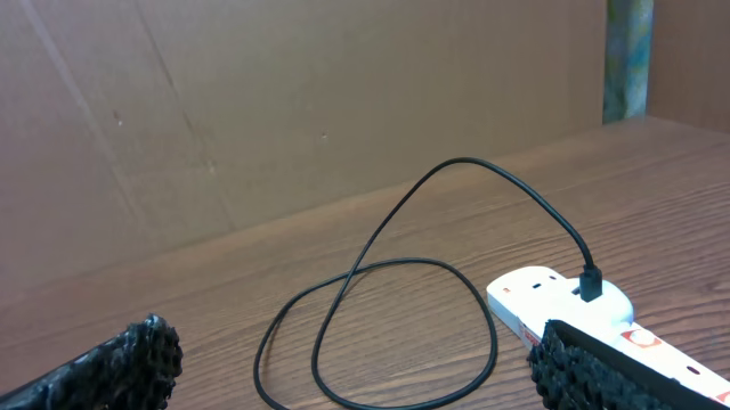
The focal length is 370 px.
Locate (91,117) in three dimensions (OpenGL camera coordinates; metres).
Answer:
(-0.405, 0.128, -0.551)

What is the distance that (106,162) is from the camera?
57.7 centimetres

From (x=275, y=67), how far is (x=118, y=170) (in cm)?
30.0

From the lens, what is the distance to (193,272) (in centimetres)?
54.4

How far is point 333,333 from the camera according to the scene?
1.186 ft

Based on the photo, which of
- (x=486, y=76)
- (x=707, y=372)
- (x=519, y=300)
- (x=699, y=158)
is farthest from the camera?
(x=486, y=76)

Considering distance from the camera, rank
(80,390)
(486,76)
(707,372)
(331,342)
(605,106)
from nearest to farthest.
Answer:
(80,390) → (707,372) → (331,342) → (486,76) → (605,106)

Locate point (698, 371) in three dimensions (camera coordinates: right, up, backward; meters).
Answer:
(0.202, -0.101, -0.220)

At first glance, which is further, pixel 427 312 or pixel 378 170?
pixel 378 170

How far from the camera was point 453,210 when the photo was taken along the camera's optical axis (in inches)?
20.08

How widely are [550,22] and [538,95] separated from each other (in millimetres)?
110

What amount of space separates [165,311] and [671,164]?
0.677m

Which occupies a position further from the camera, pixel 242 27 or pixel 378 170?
pixel 378 170

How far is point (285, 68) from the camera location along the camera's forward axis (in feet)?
1.818

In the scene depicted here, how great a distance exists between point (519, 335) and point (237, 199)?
1.584 ft

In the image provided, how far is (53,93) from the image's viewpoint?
533mm

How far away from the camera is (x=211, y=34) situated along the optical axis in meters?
0.527

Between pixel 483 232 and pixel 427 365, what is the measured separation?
0.196 meters

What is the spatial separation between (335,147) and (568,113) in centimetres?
40.3

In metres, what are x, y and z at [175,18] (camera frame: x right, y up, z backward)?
(-0.262, 0.259, -0.515)

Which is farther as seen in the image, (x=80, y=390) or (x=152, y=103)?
(x=152, y=103)

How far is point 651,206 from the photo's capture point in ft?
1.338

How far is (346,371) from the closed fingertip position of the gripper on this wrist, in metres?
0.247

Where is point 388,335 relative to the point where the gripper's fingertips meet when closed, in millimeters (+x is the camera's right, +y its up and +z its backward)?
(25, -87, -246)

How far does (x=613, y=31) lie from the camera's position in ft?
1.977

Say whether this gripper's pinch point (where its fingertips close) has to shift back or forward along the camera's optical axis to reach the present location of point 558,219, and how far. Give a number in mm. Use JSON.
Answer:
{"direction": "forward", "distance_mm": 148}

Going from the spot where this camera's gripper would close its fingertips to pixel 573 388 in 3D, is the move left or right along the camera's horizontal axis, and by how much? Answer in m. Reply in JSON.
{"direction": "right", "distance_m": 0.047}
